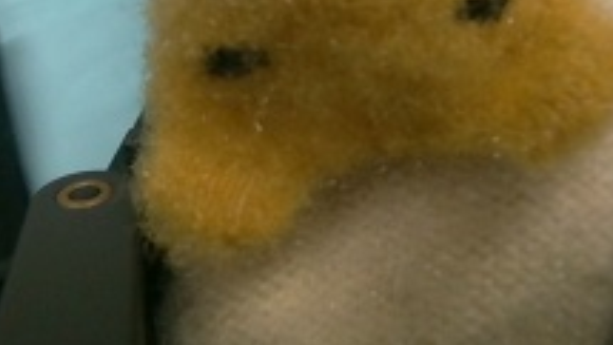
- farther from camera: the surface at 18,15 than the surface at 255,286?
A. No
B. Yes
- B
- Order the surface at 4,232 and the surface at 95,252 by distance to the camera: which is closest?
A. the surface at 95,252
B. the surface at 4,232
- A
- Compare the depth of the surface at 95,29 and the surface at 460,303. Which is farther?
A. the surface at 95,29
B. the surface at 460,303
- A
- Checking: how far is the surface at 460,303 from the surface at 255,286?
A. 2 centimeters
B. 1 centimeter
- A
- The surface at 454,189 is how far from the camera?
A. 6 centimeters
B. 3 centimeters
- A
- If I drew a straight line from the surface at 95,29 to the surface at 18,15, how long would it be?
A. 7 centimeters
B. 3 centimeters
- B
